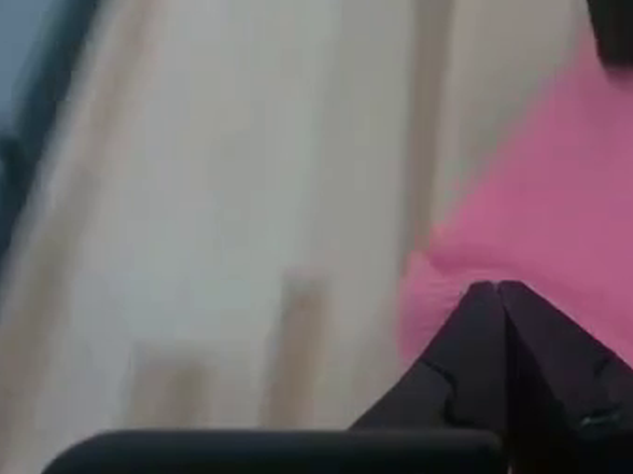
* **the surface at (83, 376) distance from the surface at (605, 340):** 0.158 metres.
* **the surface at (103, 96) distance from the surface at (518, 94):** 0.153 metres.
* **the surface at (148, 129) distance from the surface at (135, 167):** 0.015 metres.
* **the surface at (518, 94) or the surface at (103, 96) farther away:** The surface at (103, 96).
* **camera depth of the surface at (605, 340):** 0.164 metres.
* **depth gap the surface at (135, 167) vs the surface at (557, 237):** 0.049 metres.
